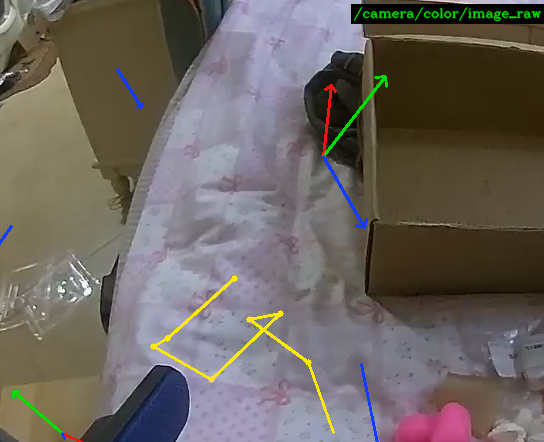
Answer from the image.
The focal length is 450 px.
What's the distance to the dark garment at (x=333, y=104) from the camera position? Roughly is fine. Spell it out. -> Four hundred thirty-four millimetres.
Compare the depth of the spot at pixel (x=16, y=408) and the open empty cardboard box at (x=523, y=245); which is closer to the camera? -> The open empty cardboard box at (x=523, y=245).
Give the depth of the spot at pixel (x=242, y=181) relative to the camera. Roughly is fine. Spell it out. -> Four hundred six millimetres.
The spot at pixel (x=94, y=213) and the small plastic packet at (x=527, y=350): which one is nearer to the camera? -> The small plastic packet at (x=527, y=350).
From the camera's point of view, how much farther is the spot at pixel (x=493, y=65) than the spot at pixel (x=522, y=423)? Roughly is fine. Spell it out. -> One hundred five millimetres.
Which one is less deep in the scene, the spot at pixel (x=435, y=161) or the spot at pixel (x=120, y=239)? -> The spot at pixel (x=435, y=161).
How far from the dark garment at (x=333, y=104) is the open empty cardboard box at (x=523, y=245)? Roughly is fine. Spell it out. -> Two hundred fifty-six millimetres.
